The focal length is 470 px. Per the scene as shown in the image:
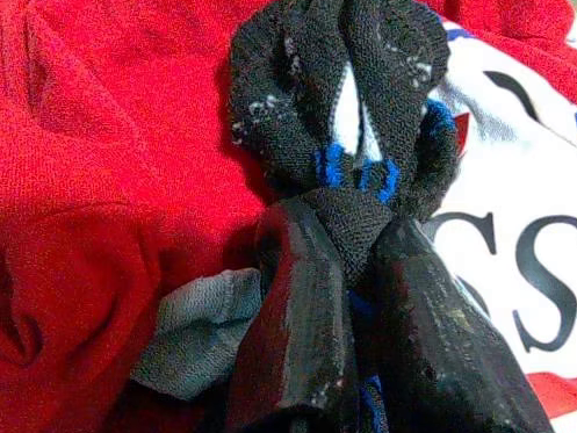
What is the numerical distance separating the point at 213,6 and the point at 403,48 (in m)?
0.057

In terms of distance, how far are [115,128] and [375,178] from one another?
0.197 feet

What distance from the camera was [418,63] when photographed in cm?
10.5

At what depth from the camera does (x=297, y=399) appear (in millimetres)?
55

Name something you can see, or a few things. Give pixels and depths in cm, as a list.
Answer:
- grey scrap [195,337]: 10.0 cm
- black sock [339,76]: 9.8 cm

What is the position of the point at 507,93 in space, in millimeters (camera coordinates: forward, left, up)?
(121, -58, 33)

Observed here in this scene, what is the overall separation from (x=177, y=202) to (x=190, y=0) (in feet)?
0.201

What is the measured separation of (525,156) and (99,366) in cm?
10.6

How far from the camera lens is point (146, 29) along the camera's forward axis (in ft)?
0.428

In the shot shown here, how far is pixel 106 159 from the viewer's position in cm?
9.8

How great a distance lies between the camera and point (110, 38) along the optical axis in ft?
0.424

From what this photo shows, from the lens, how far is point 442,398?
0.183 feet

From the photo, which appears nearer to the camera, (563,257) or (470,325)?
(470,325)

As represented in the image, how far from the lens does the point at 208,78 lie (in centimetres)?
13.3

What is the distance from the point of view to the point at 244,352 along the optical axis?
0.216 feet

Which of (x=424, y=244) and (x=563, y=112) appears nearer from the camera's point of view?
(x=424, y=244)

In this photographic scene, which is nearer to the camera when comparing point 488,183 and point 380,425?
point 380,425

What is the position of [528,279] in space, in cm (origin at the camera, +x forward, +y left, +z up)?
(11.0, -5.8, -1.5)
